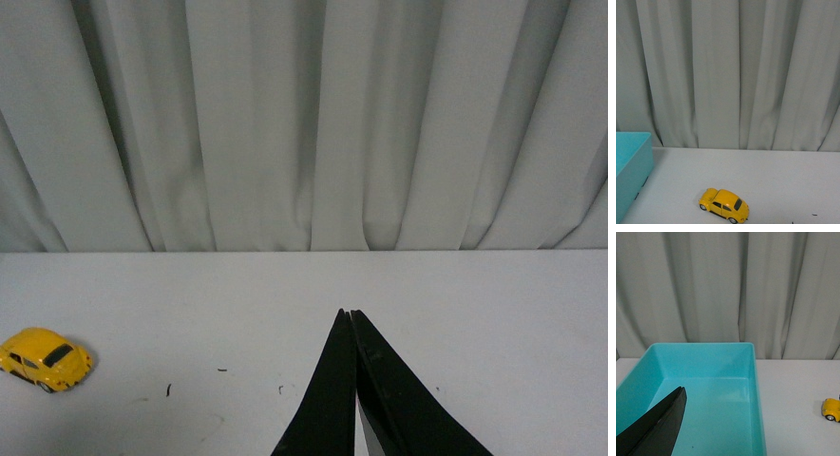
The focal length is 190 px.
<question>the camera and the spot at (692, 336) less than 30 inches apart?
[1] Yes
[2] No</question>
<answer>[1] Yes</answer>
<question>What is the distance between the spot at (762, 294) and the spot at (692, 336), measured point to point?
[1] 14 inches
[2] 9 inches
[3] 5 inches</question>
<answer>[2] 9 inches</answer>
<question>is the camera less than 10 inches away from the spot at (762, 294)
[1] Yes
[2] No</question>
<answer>[2] No</answer>
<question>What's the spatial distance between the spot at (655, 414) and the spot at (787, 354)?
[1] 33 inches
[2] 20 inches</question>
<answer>[2] 20 inches</answer>
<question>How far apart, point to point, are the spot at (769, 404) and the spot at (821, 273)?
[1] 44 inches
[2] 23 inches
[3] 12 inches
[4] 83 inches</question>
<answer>[3] 12 inches</answer>
